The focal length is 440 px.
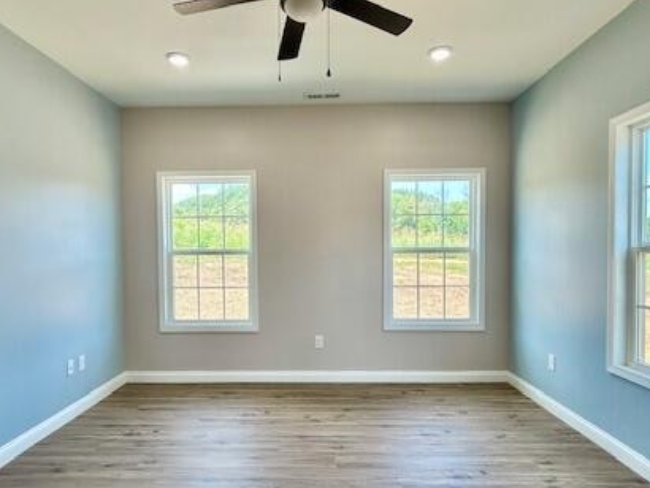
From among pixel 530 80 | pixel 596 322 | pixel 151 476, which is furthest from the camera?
pixel 530 80

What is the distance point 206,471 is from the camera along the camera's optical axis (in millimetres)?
2502

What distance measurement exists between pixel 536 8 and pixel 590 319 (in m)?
2.00

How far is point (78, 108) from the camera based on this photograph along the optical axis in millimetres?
3562

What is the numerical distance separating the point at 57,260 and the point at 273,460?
6.96ft

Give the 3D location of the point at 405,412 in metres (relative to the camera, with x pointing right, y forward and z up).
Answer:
(0.63, 3.43, -1.34)

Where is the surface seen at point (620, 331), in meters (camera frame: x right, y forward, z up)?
(1.84, 2.76, -0.56)

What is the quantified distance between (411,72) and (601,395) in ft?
8.78

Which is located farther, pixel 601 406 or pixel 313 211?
pixel 313 211

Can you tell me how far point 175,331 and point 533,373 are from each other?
3299 mm

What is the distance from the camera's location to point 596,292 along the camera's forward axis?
2961 mm

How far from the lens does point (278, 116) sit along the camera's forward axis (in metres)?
4.26

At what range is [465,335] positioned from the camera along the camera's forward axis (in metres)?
4.24

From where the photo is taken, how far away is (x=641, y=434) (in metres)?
2.50

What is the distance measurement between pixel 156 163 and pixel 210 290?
1.33 meters

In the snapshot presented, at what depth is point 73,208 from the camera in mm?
3444

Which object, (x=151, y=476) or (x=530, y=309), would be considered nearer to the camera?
(x=151, y=476)

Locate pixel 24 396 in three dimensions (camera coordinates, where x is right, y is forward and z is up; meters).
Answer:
(-1.97, 2.79, -1.01)

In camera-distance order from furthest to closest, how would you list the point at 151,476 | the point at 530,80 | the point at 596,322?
the point at 530,80 > the point at 596,322 > the point at 151,476

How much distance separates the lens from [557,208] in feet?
11.4

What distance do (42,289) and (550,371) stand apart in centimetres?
386

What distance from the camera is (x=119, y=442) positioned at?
2894 mm
